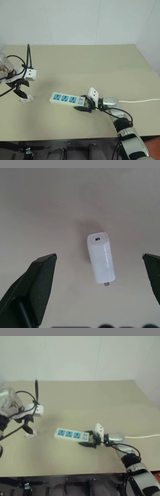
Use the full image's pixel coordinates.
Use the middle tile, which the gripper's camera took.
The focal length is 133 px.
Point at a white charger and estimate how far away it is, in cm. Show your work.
Position in the image: (100, 258)
Edge pixels: (90, 261), (112, 257)
Size in pixels = √((112 − 90)² + (261 − 257)²) = 22 px
Actual size ≈ 2.3 cm
Distance from the camera = focal length × actual size ÷ size in pixels = 133 × 2.3 ÷ 22 = 13.9 cm
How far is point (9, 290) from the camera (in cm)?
6.2
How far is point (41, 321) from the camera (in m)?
0.07
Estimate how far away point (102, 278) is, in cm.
14.2
